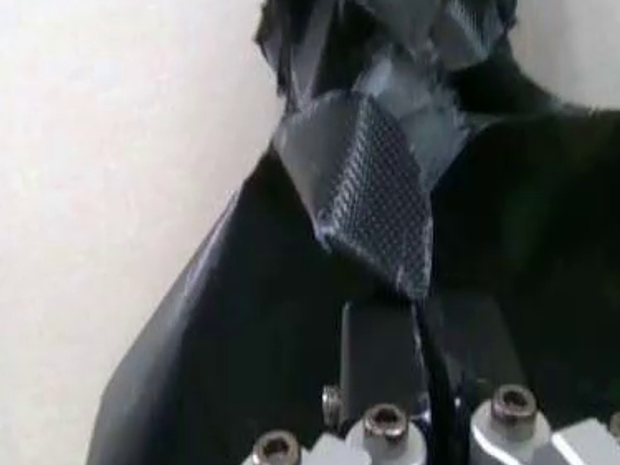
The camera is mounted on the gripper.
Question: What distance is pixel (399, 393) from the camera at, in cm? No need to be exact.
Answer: 9 cm

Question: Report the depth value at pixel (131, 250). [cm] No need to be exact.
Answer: 24 cm

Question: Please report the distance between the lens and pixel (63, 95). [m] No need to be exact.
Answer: 0.24 m

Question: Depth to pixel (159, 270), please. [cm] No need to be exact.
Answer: 24 cm

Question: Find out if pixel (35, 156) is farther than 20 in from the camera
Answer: no

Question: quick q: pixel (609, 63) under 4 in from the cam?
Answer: no

